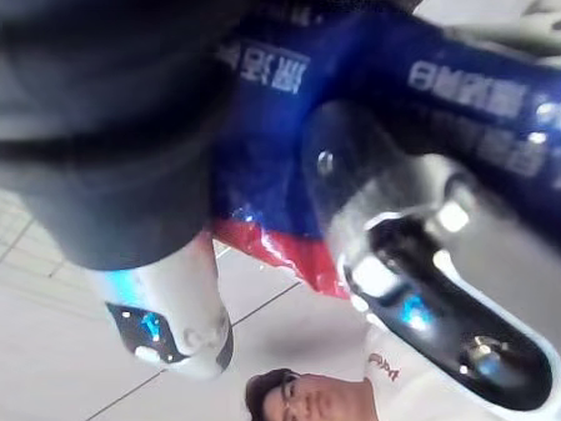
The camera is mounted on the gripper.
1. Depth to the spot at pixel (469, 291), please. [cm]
8.6 cm
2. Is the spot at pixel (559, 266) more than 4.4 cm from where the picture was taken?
yep
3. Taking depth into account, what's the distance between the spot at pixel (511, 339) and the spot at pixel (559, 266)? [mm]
17 mm
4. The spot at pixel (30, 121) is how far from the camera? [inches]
3.0 in
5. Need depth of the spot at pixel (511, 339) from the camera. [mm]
86 mm
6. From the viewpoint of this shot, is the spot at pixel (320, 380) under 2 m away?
yep
